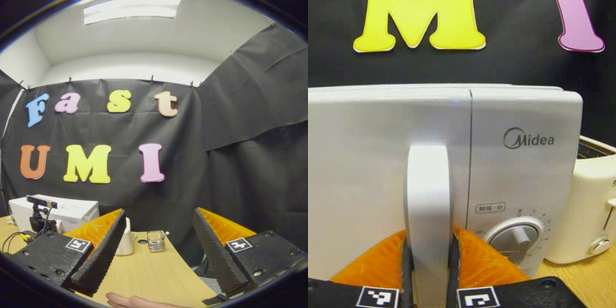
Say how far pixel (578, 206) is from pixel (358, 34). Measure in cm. From pixel (578, 206) to pixel (358, 34) it is 62 centimetres.
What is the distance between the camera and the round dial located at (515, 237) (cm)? Looking through the camera, the round dial located at (515, 237) is about 14 centimetres away.
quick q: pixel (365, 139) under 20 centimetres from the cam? yes
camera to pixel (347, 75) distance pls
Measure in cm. The camera depth at pixel (347, 75) is 50 centimetres.
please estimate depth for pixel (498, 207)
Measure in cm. The camera is separated from pixel (498, 207) by 14 centimetres.
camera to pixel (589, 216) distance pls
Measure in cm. From where the picture was taken, pixel (589, 216) is about 22 centimetres away.
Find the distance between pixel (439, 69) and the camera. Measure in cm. The distance from the camera to pixel (439, 69) is 53 centimetres.
